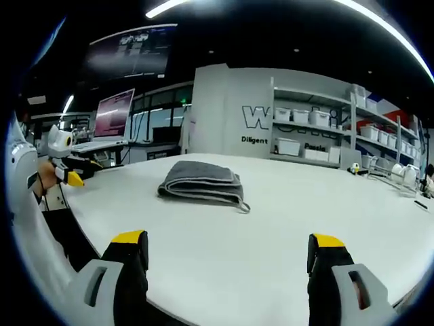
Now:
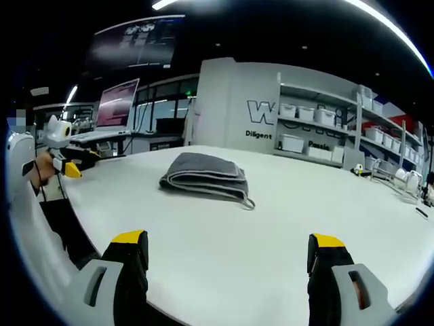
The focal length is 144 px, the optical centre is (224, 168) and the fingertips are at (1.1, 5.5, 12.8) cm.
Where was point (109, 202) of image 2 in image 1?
[109, 209]
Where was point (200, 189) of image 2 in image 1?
[197, 196]
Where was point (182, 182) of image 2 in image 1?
[179, 189]
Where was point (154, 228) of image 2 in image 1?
[154, 234]
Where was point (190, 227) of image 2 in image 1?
[188, 231]
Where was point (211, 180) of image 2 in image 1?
[207, 187]
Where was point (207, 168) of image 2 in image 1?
[203, 175]
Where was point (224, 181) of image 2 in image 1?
[219, 187]
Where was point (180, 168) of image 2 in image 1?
[177, 175]
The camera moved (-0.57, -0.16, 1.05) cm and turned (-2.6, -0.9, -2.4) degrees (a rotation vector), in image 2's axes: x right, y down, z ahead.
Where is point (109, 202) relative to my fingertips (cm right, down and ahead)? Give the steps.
Match in image 1: (109, 209)
Lens distortion: too large to triangulate
Estimated depth: about 21.6 cm
Right of the camera: about -23.3 cm
Down from the camera: about 6.7 cm
Offset = (right, down, depth) - fingertips = (-23.3, 6.7, 21.6) - (1.1, 5.5, 12.8) = (-24.4, 1.2, 8.8) cm
Between the fingers? no
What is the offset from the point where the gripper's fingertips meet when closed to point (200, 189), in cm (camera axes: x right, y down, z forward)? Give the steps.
Match in image 1: (197, 196)
Lens distortion: small
With the camera's turn undone = (197, 196) rotated by (2.6, 0.9, 2.4) degrees = (199, 188)
Parallax in x = 199 - 200 = -1 px, too small to triangulate
Estimated depth: about 29.9 cm
Right of the camera = (x - centre x) * depth / focal length = (200 - 224) * 29.9 / 144 = -5.0 cm
Down from the camera = (y - centre y) * depth / focal length = (189 - 168) * 29.9 / 144 = 4.4 cm
Offset = (right, down, depth) - fingertips = (-5.0, 4.4, 29.9) - (1.1, 5.5, 12.8) = (-6.1, -1.1, 17.1) cm
Between the fingers? no
